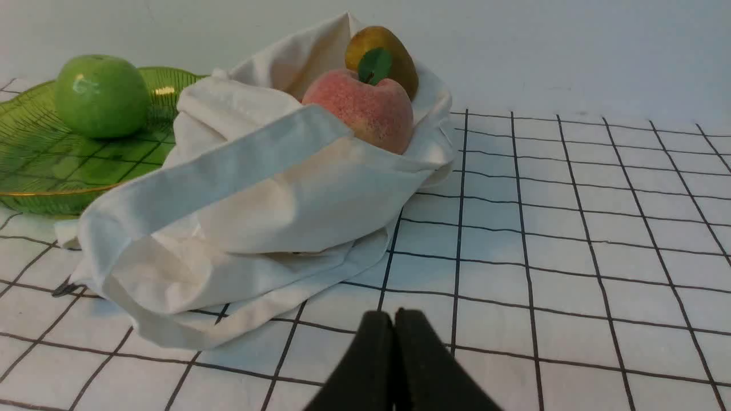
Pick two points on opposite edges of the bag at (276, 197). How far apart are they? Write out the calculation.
True size ≈ 15.4 cm
Opposite edges: (177, 117), (365, 269)
Size in the image = √((365 − 177)² + (269 − 117)²) = 242 px
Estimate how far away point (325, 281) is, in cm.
34.2
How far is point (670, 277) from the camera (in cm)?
36.0
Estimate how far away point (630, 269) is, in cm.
36.6
